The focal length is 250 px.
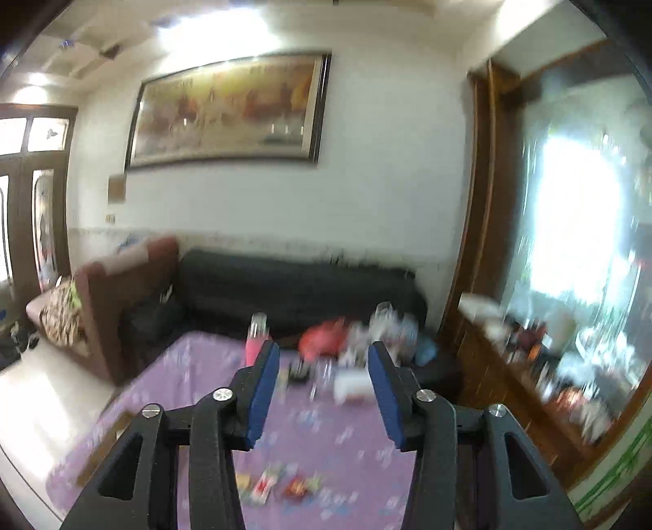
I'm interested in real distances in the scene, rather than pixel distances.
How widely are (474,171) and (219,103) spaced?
77.21 inches

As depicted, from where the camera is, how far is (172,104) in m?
1.496

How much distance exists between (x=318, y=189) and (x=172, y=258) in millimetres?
1295

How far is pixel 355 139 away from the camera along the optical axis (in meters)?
1.568

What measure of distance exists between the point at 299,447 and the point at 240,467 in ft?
0.533

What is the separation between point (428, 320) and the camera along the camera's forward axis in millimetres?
1909

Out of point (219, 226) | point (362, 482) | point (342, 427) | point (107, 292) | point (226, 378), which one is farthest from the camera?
point (219, 226)

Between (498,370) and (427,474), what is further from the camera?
(498,370)

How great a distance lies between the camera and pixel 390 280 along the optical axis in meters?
1.686

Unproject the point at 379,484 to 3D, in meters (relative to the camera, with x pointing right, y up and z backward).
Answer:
(0.135, -0.478, -0.436)

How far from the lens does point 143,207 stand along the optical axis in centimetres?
182.4

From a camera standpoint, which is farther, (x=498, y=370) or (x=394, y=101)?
(x=394, y=101)

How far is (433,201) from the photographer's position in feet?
5.473

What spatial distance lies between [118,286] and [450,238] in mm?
2394

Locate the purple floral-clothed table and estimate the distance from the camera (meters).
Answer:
(196, 379), 0.695 meters

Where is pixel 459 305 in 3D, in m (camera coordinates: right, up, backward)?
(0.839, -0.148, -1.361)

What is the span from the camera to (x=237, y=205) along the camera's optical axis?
1.784 metres

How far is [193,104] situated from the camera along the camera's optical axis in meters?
1.504
